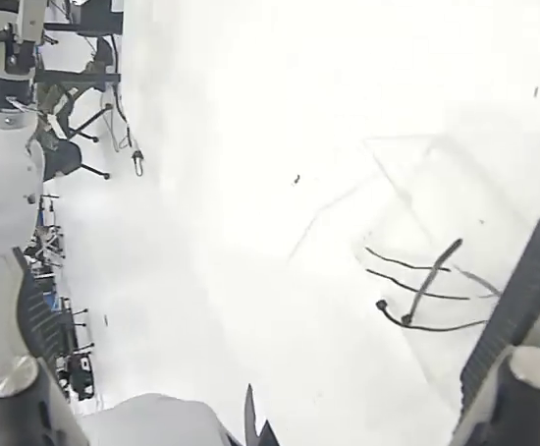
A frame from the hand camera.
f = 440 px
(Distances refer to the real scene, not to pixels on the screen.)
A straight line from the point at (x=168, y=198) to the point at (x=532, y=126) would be 405 millimetres long.
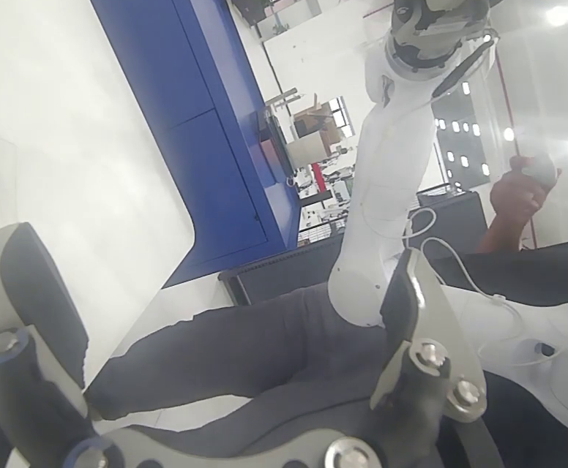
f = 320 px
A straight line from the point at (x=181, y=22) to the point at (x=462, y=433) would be 688 millimetres long.
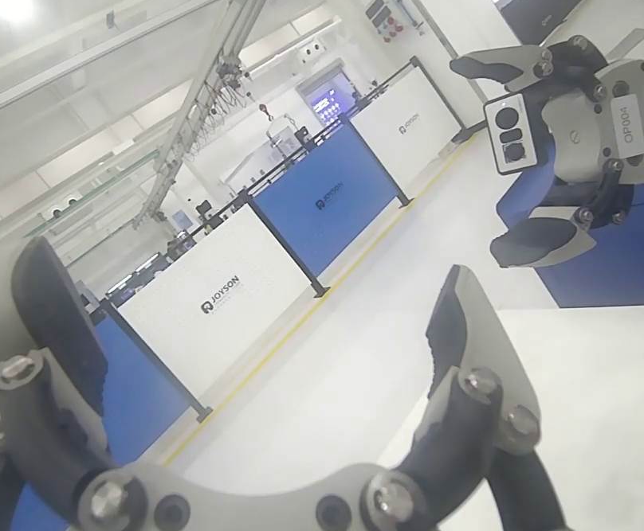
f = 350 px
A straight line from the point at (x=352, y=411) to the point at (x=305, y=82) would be 3899 millimetres long.
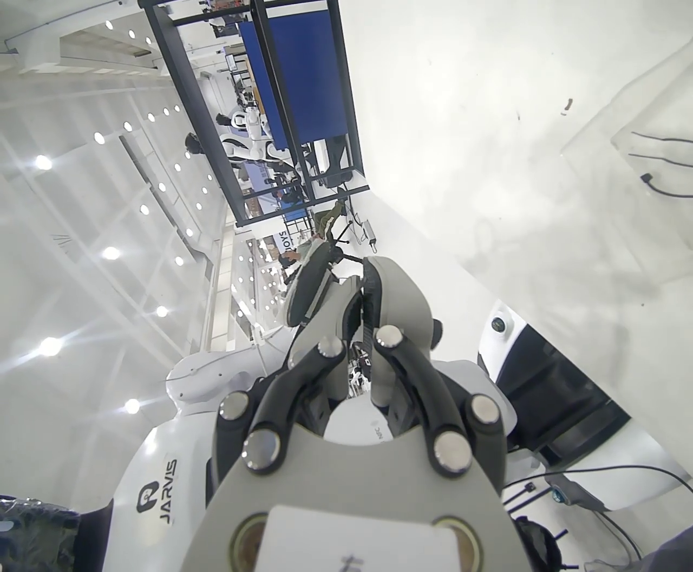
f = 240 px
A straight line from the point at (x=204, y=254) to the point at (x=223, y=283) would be 766 millimetres long.
